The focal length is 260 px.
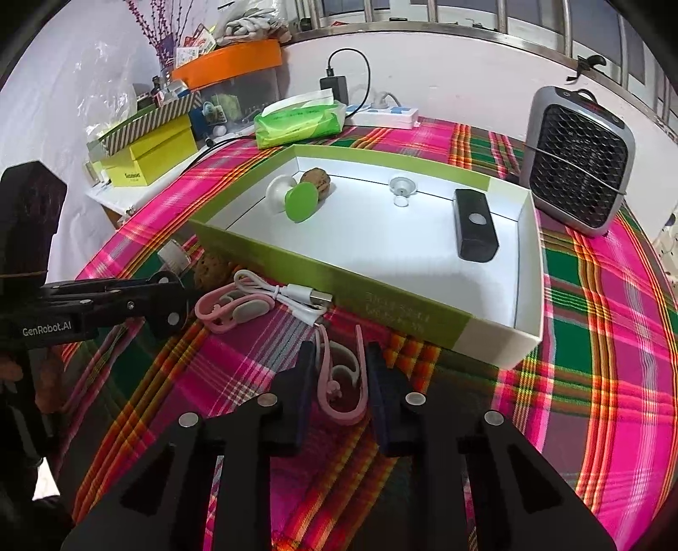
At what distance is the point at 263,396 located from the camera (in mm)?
78

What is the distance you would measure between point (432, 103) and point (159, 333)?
1.920 feet

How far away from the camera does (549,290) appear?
0.464ft

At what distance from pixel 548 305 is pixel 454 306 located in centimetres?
7.5

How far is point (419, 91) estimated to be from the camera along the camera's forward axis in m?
0.412

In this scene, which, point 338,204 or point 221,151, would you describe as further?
point 221,151

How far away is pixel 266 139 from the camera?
13.24 inches

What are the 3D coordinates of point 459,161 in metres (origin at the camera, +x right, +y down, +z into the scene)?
(0.153, -0.154, 0.275)

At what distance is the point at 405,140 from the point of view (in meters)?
0.325

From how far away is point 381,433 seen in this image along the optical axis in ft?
0.230

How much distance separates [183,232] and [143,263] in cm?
5.6

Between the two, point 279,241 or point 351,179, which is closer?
point 279,241

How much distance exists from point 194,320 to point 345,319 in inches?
4.09

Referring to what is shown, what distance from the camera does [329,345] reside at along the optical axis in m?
0.124

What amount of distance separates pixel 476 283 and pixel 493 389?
0.232 feet

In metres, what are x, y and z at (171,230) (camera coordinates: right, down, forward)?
(-0.183, -0.059, 0.241)

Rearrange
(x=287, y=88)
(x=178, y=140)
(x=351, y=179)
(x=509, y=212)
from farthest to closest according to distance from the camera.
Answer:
1. (x=287, y=88)
2. (x=178, y=140)
3. (x=351, y=179)
4. (x=509, y=212)

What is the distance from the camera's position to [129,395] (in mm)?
123

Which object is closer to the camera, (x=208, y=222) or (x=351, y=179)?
(x=208, y=222)

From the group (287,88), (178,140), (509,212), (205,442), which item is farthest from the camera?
(287,88)

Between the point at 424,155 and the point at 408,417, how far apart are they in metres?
0.308

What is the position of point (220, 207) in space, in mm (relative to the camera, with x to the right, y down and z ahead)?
(-100, -66, 202)

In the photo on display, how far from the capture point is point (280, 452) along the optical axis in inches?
2.50
